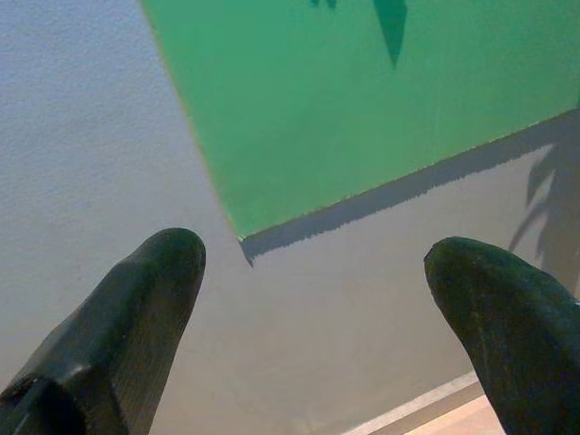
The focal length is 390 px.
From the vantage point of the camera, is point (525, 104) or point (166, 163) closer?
point (166, 163)

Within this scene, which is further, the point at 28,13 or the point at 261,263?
the point at 261,263

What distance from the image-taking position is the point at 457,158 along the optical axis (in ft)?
1.11

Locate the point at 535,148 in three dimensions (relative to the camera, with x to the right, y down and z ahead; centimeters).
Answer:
(23.6, -6.6, 37.3)

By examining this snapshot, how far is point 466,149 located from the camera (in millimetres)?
315

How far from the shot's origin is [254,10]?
0.667 ft

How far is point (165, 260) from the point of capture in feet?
0.27

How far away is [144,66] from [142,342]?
185 mm

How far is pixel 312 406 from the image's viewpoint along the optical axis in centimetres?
55.4

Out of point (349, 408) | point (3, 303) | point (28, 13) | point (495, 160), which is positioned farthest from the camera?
point (349, 408)

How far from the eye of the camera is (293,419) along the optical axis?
0.56 m

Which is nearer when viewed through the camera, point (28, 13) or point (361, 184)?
point (28, 13)

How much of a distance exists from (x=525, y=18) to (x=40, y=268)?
1.215 feet

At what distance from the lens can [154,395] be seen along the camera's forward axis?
75 millimetres

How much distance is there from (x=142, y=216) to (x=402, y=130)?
0.637ft

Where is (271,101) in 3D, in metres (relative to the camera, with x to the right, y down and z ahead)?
(-0.011, -0.070, 0.236)

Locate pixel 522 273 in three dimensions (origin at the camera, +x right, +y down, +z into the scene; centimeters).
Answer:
(4.5, 1.1, 7.5)

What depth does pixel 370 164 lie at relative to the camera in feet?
0.96

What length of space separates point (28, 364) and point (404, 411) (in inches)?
29.80

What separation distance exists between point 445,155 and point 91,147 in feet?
0.84

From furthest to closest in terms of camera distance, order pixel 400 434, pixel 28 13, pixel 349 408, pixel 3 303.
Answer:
pixel 400 434, pixel 349 408, pixel 3 303, pixel 28 13

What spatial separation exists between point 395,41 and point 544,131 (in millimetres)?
213

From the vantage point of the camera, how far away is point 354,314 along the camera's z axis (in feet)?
1.44
